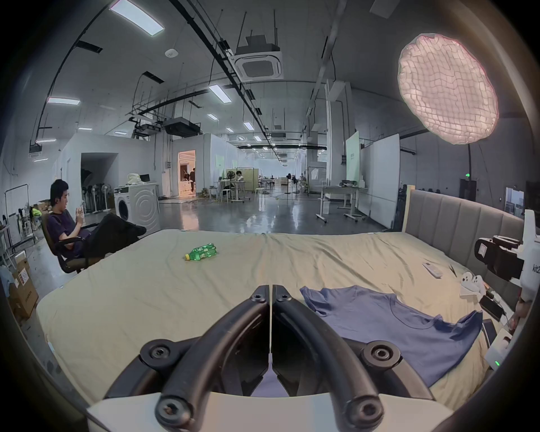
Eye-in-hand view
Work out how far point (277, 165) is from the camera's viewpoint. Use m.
7.2

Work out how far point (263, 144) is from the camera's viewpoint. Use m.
7.2

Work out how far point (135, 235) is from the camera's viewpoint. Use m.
1.0

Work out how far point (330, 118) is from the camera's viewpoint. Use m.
5.1

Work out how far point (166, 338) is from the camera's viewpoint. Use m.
0.3

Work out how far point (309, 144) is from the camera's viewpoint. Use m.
6.9

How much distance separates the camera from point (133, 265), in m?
0.6

